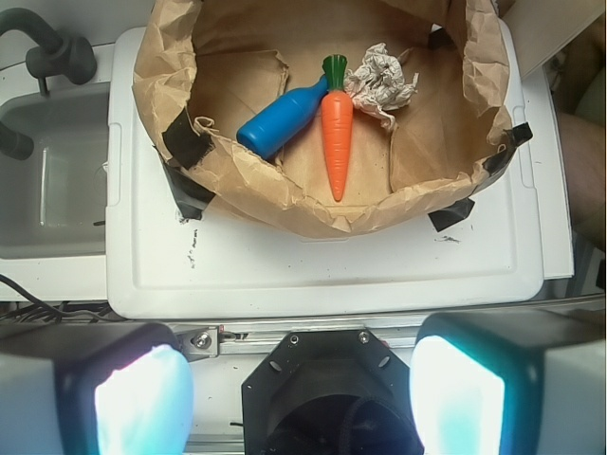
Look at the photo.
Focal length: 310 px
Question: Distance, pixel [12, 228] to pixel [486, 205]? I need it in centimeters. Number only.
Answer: 49.8

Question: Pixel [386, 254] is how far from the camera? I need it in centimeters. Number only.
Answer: 29.0

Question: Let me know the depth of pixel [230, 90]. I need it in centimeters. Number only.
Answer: 30.0

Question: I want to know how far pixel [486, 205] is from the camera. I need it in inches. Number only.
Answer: 11.5

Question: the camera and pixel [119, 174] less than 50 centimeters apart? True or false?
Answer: True.

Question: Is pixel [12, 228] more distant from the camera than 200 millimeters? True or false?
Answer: True.

